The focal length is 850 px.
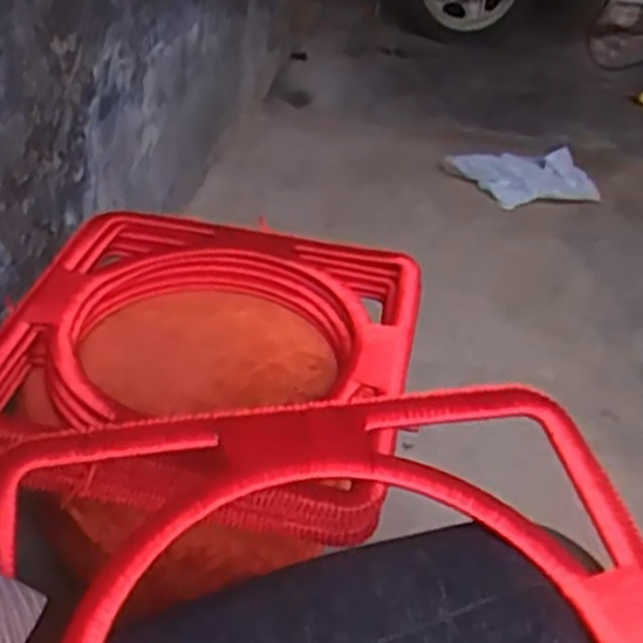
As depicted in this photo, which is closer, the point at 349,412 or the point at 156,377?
the point at 349,412

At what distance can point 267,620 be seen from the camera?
394mm

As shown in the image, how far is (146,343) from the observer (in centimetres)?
76.4

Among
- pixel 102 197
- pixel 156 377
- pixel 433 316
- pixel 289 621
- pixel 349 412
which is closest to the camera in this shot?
pixel 289 621

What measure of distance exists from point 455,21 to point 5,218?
2206mm

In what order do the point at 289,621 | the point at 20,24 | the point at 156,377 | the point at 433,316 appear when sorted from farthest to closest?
1. the point at 433,316
2. the point at 20,24
3. the point at 156,377
4. the point at 289,621

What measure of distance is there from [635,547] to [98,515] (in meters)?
0.43

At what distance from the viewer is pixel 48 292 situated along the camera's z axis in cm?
73.2

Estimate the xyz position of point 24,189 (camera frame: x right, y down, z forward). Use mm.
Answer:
(-313, -139, 888)

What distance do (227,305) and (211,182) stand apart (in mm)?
915

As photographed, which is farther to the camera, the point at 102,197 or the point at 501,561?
the point at 102,197

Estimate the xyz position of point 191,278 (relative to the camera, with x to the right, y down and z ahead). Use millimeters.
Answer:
(-128, -43, 835)

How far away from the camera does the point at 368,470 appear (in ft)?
1.48

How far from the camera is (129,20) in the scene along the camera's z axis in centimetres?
110.7

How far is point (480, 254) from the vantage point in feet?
5.08

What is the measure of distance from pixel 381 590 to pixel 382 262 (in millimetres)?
456

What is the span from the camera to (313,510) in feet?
1.94

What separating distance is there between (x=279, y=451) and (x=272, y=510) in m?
0.16

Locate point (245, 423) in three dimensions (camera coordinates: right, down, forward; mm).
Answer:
(-42, 56, 464)

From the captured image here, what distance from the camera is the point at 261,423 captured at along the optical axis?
1.528ft

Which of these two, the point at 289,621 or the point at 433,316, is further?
the point at 433,316

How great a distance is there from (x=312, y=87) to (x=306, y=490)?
1.81 meters

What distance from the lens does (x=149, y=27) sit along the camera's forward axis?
1.19 meters
